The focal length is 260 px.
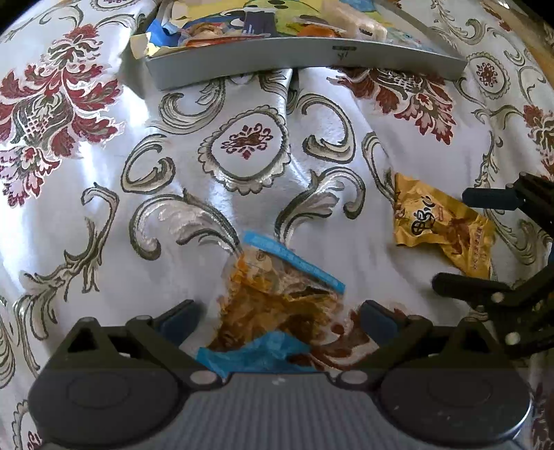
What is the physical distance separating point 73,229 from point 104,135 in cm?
8.3

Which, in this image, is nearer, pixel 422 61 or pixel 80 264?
pixel 80 264

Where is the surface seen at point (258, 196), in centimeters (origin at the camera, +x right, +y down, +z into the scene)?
(-1.3, -2.6, 15.3)

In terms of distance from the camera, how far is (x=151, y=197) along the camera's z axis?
0.479 ft

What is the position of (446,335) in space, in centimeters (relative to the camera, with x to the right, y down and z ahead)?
(6.1, 3.5, 7.5)

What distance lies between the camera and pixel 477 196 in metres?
0.17

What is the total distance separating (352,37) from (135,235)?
23.9 centimetres

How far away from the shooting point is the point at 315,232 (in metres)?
0.17

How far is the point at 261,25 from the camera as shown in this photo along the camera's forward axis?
0.21 meters

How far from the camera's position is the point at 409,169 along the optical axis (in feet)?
0.61

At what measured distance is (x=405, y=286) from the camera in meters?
0.16

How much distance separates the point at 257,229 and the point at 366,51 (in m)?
0.20

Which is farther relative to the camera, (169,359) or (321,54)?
(321,54)

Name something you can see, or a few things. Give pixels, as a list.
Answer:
- crinkly clear packet [277, 297]

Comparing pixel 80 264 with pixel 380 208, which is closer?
pixel 80 264

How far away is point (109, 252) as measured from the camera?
132 mm

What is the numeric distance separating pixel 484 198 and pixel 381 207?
9.5 centimetres

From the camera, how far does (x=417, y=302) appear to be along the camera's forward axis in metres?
0.15
